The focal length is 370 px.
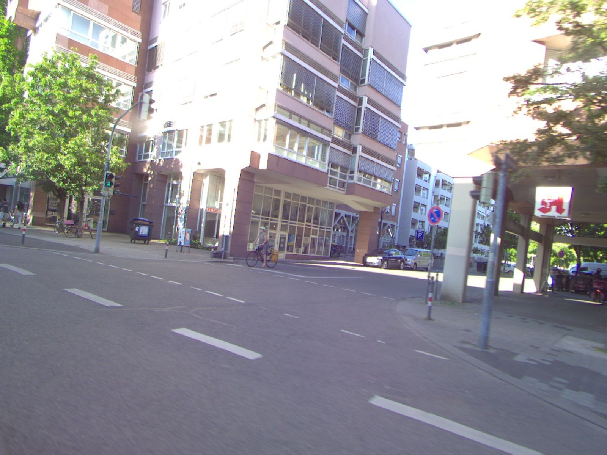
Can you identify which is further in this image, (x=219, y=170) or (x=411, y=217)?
(x=411, y=217)

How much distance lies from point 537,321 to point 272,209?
21724 mm

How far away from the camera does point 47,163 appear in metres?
18.5

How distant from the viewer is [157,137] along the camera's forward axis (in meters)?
28.9

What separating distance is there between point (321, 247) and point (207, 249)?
12.4 m

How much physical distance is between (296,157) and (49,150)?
13.6 m

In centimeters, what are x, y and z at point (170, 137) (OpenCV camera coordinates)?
(-1024, -671, 2898)

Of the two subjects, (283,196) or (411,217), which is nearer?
(283,196)

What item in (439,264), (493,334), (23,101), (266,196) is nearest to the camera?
(493,334)

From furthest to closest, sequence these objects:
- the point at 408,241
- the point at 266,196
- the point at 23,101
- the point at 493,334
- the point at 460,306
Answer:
the point at 408,241 → the point at 266,196 → the point at 23,101 → the point at 460,306 → the point at 493,334

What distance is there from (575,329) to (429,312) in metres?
3.91

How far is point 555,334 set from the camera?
29.4 feet

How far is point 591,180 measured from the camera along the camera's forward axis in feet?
44.6

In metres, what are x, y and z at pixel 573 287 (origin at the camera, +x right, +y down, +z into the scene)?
(19.74, 4.26, 27.54)

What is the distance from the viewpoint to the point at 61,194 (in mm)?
24388

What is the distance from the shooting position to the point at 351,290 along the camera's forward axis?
12.7 m

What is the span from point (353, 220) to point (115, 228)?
3091cm

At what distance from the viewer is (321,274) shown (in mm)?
17111

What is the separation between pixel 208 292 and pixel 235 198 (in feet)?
44.2

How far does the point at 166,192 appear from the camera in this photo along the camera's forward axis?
2884 cm

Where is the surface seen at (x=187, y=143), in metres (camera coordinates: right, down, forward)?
(-7.94, -5.53, 25.80)

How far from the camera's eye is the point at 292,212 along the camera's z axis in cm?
3219

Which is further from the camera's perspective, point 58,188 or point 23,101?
point 23,101
